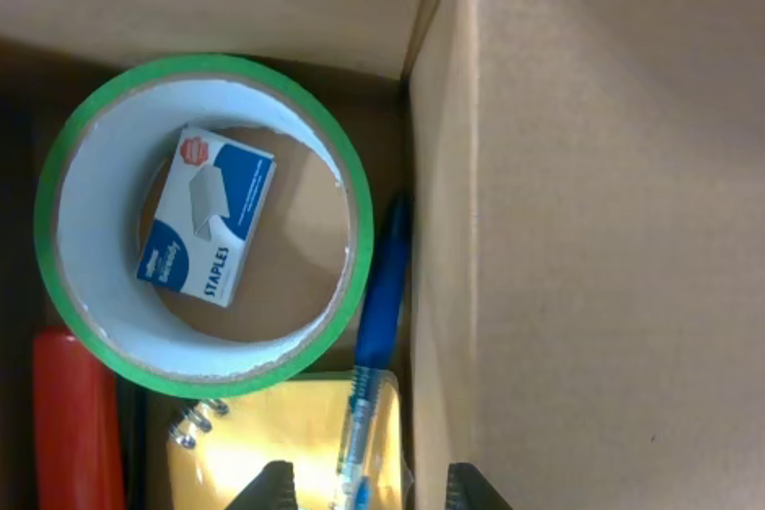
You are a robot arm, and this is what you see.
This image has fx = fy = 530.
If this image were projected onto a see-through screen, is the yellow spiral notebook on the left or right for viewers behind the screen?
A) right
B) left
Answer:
A)
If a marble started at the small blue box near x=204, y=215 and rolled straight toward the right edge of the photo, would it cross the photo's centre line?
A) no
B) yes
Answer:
B)
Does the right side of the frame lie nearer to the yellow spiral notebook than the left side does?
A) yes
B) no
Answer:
B)
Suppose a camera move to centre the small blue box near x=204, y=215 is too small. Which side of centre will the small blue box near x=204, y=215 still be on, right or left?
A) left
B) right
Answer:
A)
